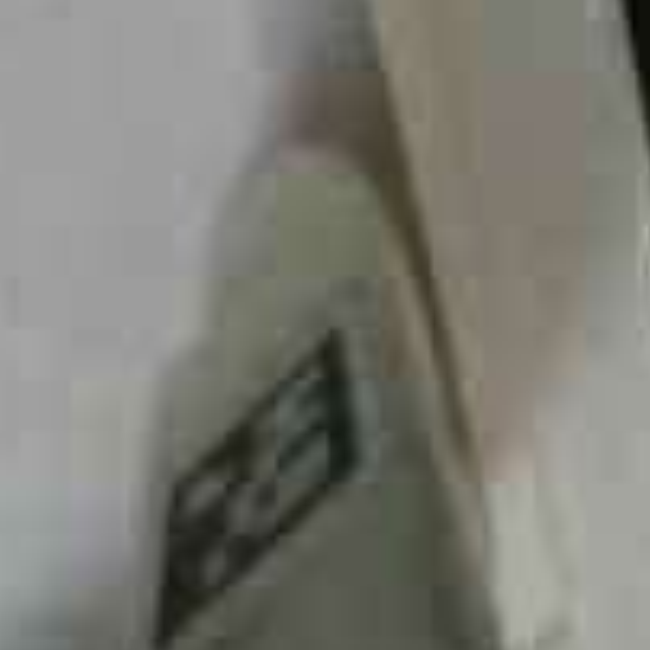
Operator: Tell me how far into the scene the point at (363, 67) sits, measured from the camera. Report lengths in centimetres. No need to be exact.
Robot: approx. 15 centimetres
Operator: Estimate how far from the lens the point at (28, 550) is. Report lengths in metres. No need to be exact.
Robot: approx. 0.16 metres
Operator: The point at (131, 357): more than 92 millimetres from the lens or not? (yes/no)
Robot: yes
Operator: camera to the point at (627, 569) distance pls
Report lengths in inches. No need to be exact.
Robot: approx. 5 inches
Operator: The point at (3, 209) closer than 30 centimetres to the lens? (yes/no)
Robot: yes
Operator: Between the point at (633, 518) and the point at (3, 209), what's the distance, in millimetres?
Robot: approx. 92 millimetres
